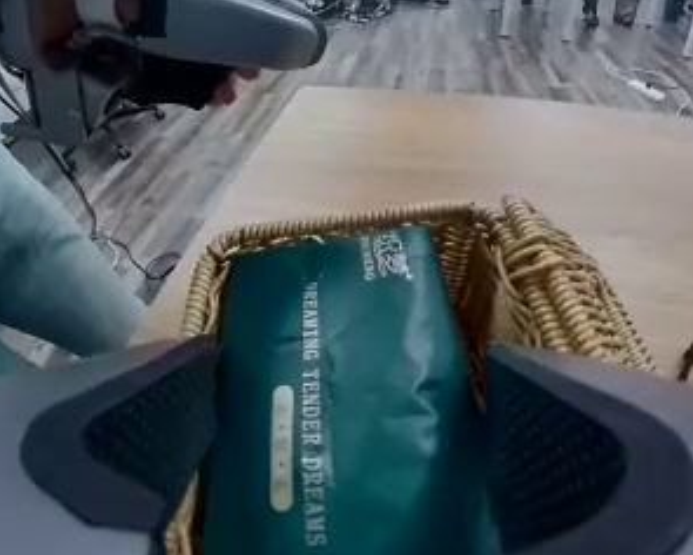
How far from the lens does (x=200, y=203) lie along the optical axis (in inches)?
56.34

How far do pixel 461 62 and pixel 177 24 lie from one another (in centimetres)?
240.0

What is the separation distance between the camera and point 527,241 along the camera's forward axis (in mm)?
128

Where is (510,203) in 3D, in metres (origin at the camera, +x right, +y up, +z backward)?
(0.071, 0.029, -0.142)

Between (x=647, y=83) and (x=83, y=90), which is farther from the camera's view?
(x=647, y=83)

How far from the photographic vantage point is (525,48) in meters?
2.02

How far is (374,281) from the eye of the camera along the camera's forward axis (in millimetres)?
132

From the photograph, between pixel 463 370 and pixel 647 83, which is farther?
pixel 647 83

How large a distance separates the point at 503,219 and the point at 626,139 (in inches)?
10.81

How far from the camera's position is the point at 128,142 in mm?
1803

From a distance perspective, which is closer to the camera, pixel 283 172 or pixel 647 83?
pixel 283 172

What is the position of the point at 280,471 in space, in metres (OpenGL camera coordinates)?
(-0.018, -0.055, -0.099)

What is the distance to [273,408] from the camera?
0.11 metres

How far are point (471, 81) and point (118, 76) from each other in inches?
84.48

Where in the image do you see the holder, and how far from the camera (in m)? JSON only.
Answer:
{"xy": [567, 266], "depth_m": 0.129}

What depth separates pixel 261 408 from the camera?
0.12m

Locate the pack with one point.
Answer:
[341, 523]

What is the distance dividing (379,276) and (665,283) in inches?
8.54

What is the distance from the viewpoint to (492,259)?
147 millimetres
